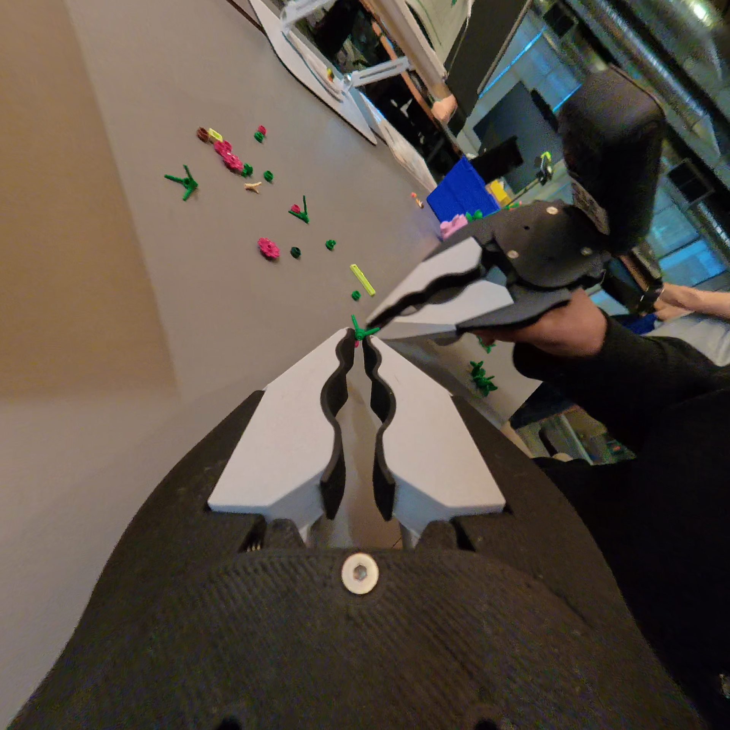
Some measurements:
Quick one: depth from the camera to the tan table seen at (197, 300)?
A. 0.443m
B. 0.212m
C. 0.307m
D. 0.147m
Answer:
D
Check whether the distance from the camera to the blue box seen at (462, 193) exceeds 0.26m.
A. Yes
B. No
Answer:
A
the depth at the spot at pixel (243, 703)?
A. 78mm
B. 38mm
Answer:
B
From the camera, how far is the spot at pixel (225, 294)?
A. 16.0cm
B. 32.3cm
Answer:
A
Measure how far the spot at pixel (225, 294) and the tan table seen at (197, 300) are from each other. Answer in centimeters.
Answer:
1.6cm
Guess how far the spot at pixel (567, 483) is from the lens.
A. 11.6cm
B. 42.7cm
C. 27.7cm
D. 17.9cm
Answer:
C
